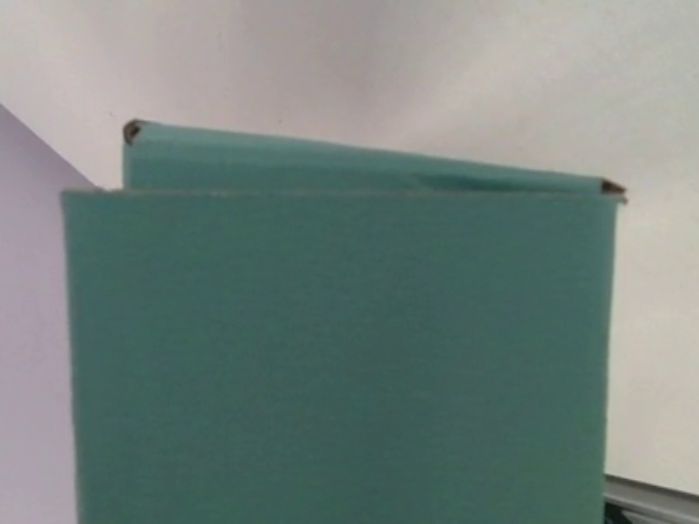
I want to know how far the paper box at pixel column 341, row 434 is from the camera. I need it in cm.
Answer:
approx. 5.4 centimetres
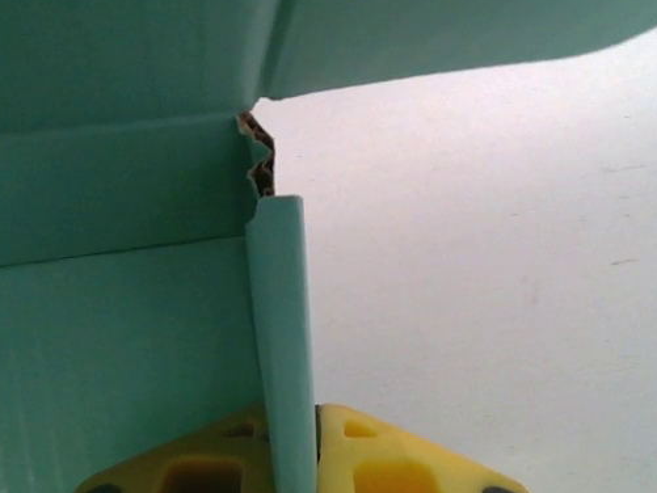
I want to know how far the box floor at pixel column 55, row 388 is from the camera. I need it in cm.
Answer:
approx. 9.8 centimetres
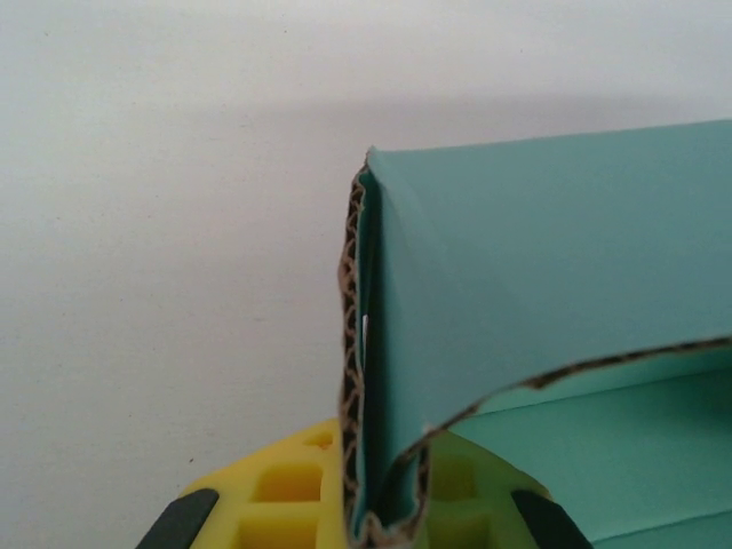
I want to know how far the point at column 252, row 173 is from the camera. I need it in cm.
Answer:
approx. 15.7 centimetres
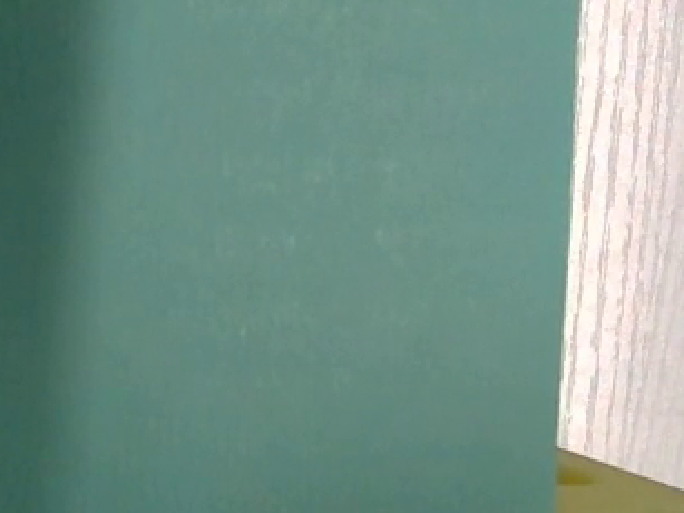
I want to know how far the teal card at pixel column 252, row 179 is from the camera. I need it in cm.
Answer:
approx. 5.9 centimetres
